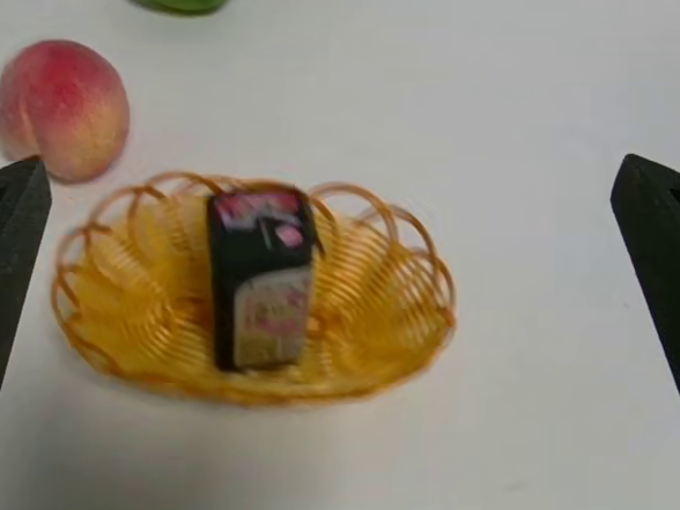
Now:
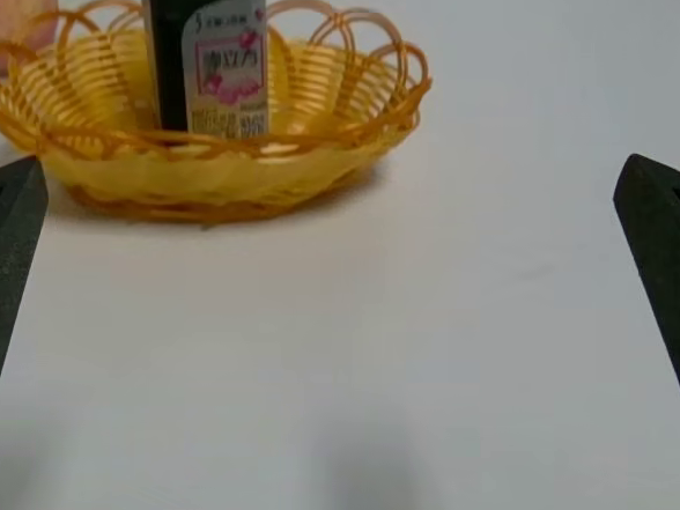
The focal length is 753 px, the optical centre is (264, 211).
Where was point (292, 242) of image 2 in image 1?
[315, 427]
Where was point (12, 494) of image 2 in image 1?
out of view
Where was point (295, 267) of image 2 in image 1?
[314, 457]
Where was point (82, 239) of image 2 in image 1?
[140, 406]
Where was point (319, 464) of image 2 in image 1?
out of view
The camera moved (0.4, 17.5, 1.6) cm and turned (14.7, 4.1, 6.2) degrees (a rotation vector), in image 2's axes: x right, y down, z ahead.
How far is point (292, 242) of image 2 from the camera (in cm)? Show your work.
Same point in image 1: (315, 427)
Lens distortion: small
Without the rotation = (315, 427) rotated by (-14.7, -4.1, -6.2) degrees = (301, 652)
Parallax in y = 652 − 242 = 410 px
Pixels from centre = 652 − 211 = 441 px
Depth = (focal length × move down − pixels from centre × move ahead) / parallax = (753 × 17.5 − 441 × 1.6) / 410 = (13177.5 − 705.6) / 410 = 12471.9 / 410 = 30.4 cm
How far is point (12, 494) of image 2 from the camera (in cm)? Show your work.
Same point in image 1: out of view, so can't triangulate
Depth ≈ 21.4 cm
